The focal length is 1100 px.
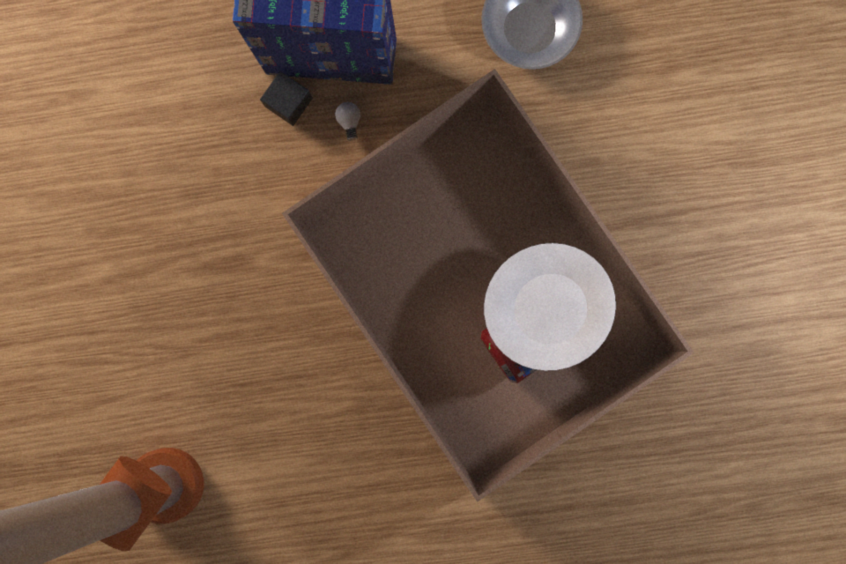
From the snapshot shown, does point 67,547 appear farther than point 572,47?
No

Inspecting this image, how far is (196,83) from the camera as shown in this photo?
1411 mm

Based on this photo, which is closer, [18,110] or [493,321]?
[493,321]

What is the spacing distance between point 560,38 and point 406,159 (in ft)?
0.817

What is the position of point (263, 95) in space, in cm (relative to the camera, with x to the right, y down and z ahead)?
(-19.8, -23.1, 136.3)

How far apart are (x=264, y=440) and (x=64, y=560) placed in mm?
290

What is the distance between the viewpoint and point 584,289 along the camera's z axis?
4.242ft

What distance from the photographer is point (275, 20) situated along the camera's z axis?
3.893 ft

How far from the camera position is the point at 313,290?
4.556ft

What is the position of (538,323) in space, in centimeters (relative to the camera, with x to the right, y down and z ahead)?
(13.6, 4.9, 129.6)

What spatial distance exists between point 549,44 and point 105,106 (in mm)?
574

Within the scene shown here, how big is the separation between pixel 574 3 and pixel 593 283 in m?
0.361

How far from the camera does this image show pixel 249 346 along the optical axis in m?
1.385

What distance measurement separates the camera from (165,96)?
1411 mm

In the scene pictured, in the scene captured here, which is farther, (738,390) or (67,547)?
(738,390)

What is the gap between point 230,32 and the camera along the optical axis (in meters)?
1.415

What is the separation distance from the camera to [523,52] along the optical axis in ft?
4.594
